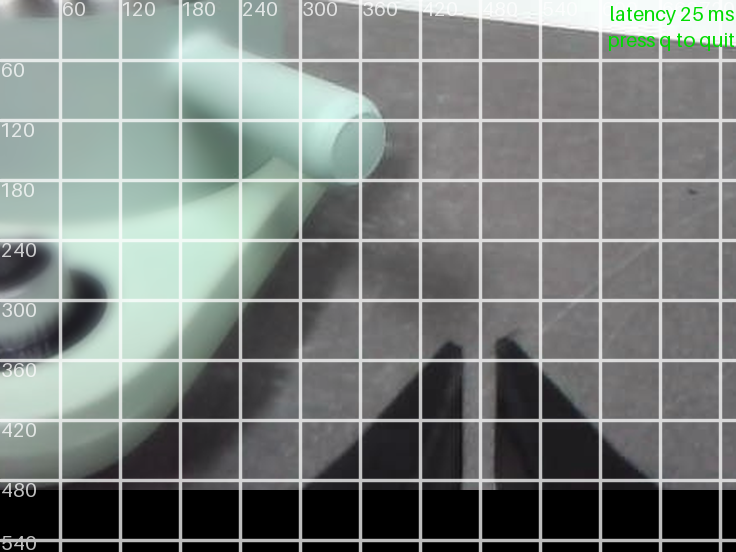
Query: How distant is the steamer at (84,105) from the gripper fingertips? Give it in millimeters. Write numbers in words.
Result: two hundred six millimetres
